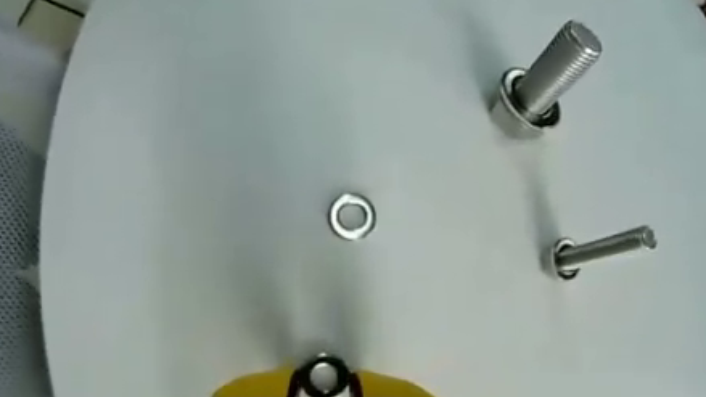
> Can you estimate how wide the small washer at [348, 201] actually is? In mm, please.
About 18 millimetres, judging by the image.
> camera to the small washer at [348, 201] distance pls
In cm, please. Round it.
About 14 centimetres from the camera.
